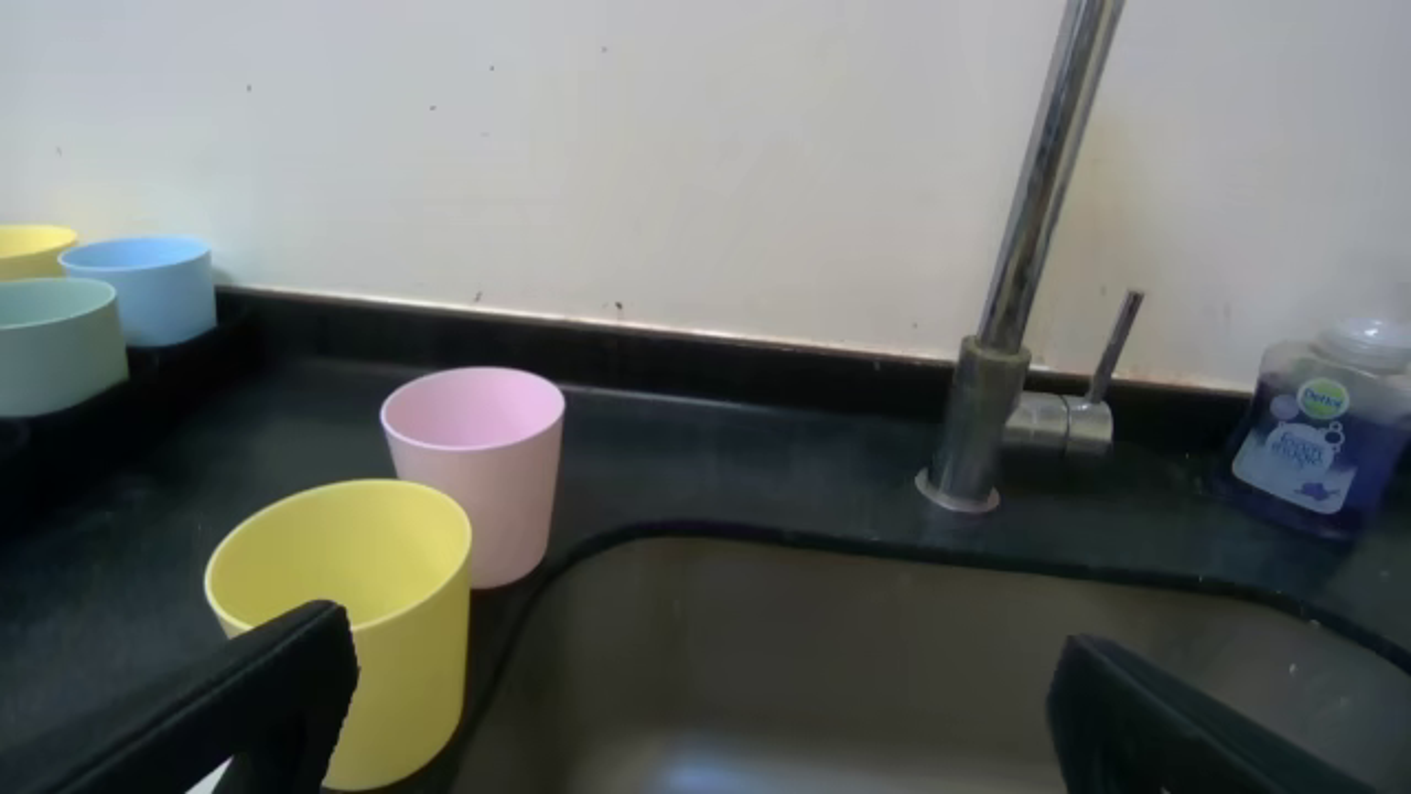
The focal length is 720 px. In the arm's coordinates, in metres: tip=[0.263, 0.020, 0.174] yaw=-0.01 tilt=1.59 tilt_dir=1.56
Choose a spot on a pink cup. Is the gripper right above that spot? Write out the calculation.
Pink cup: at (472, 420)
Where the gripper would land: below the picture
Offset right in the picture ≈ -0.109 m
Offset up in the picture ≈ 0.222 m
Picture right, in the arm's axes = (cos(yaw), sin(yaw)) = (cos(-0.01), sin(-0.01)) = (1.000, -0.010)
Picture up, in the arm's axes = (-sin(yaw), cos(yaw)) = (0.010, 1.000)
Move = offset right · picture right + offset up · picture up = -0.109 · (1.000, -0.010) + 0.222 · (0.010, 1.000) = (-0.107, 0.223) m
Target = tip + move = (0.263, 0.020) + (-0.107, 0.223) = (0.156, 0.243) m
Length of the move = √((-0.107)² + 0.223²) = 0.247 m
Lined up (within 0.02 m)? 0.247 ≥ 0.02, so no
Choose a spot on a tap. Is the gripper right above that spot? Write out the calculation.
Tap: at (1002, 417)
Where the gripper would land: below the picture
Offset right in the picture ≈ 0.157 m
Offset up in the picture ≈ 0.263 m
Picture right, in the arm's axes = (cos(yaw), sin(yaw)) = (cos(-0.01), sin(-0.01)) = (1.000, -0.010)
Picture up, in the arm's axes = (-sin(yaw), cos(yaw)) = (0.010, 1.000)
Move = offset right · picture right + offset up · picture up = 0.157 · (1.000, -0.010) + 0.263 · (0.010, 1.000) = (0.160, 0.261) m
Target = tip + move = (0.263, 0.020) + (0.160, 0.261) = (0.423, 0.281) m
Length of the move = √(0.160² + 0.261²) = 0.306 m
Lined up (within 0.02 m)? 0.306 ≥ 0.02, so no
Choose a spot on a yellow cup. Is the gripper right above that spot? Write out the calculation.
Yellow cup: at (360, 543)
Where the gripper would land: below the picture
Offset right in the picture ≈ -0.123 m
Offset up in the picture ≈ 0.130 m
Picture right, in the arm's axes = (cos(yaw), sin(yaw)) = (cos(-0.01), sin(-0.01)) = (1.000, -0.010)
Picture up, in the arm's axes = (-sin(yaw), cos(yaw)) = (0.010, 1.000)
Move = offset right · picture right + offset up · picture up = -0.123 · (1.000, -0.010) + 0.130 · (0.010, 1.000) = (-0.122, 0.131) m
Target = tip + move = (0.263, 0.020) + (-0.122, 0.131) = (0.141, 0.151) m
Length of the move = √((-0.122)² + 0.131²) = 0.179 m
Lined up (within 0.02 m)? 0.179 ≥ 0.02, so no
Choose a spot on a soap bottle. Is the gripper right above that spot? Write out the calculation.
Soap bottle: at (1319, 440)
Where the gripper would land: below the picture
Offset right in the picture ≈ 0.327 m
Offset up in the picture ≈ 0.260 m
Picture right, in the arm's axes = (cos(yaw), sin(yaw)) = (cos(-0.01), sin(-0.01)) = (1.000, -0.010)
Picture up, in the arm's axes = (-sin(yaw), cos(yaw)) = (0.010, 1.000)
Move = offset right · picture right + offset up · picture up = 0.327 · (1.000, -0.010) + 0.260 · (0.010, 1.000) = (0.330, 0.257) m
Target = tip + move = (0.263, 0.020) + (0.330, 0.257) = (0.593, 0.277) m
Length of the move = √(0.330² + 0.257²) = 0.418 m
Lined up (within 0.02 m)? 0.418 ≥ 0.02, so no
